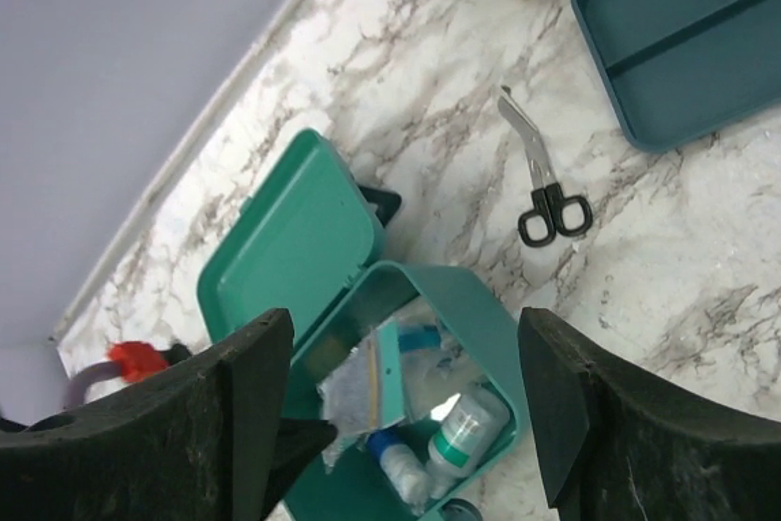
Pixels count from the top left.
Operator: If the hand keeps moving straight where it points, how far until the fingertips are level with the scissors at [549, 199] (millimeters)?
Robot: 238 mm.
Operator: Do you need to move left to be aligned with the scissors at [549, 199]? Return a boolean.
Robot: False
